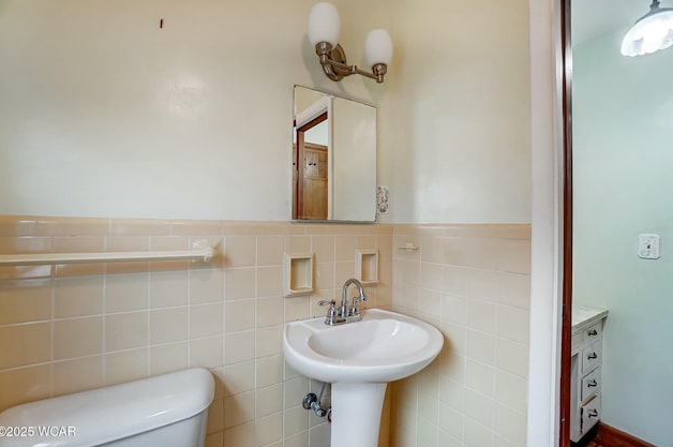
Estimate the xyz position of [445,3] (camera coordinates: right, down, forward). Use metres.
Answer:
(0.45, -0.90, 1.19)

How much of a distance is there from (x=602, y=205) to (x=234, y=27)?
6.97ft

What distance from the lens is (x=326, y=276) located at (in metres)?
1.21

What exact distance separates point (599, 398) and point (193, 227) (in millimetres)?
2365

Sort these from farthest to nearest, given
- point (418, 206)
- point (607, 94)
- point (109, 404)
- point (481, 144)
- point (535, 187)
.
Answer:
1. point (607, 94)
2. point (418, 206)
3. point (481, 144)
4. point (535, 187)
5. point (109, 404)

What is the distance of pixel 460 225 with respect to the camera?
110 centimetres

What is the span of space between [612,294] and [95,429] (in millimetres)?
2351

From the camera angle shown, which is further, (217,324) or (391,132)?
(391,132)

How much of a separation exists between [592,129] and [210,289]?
2260mm

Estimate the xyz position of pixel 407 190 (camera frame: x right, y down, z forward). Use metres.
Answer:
(0.33, -0.15, 1.33)

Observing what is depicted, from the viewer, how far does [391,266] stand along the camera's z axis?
1393mm

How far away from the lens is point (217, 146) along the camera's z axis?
1013mm

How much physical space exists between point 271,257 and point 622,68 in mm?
2184

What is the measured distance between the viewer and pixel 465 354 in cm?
107

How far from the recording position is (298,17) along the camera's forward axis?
1.19m

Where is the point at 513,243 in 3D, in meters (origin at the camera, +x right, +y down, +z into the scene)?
(0.58, 0.07, 0.94)

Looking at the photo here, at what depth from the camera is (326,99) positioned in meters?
1.24

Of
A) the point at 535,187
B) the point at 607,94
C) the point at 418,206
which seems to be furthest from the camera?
the point at 607,94

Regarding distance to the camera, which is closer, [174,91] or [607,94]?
[174,91]

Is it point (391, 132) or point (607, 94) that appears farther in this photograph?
point (607, 94)

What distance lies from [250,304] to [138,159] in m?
0.60

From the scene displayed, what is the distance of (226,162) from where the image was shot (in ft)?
3.38

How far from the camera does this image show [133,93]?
89cm
